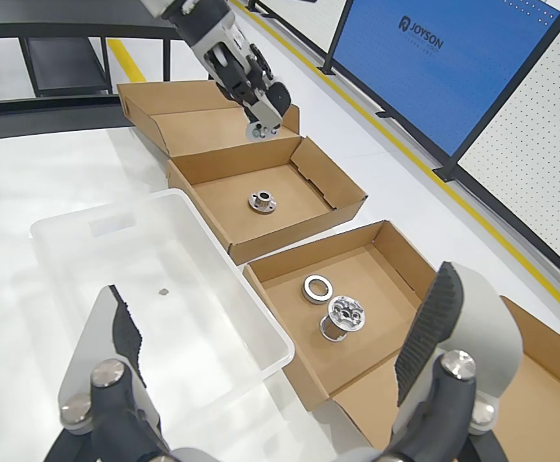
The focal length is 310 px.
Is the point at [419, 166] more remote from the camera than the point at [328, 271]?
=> Yes.
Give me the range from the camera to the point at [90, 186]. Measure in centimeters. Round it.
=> 53 cm.
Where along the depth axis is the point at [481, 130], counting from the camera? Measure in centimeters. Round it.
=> 165 cm.
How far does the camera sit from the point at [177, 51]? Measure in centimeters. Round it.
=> 206 cm.
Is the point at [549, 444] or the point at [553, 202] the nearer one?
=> The point at [549, 444].
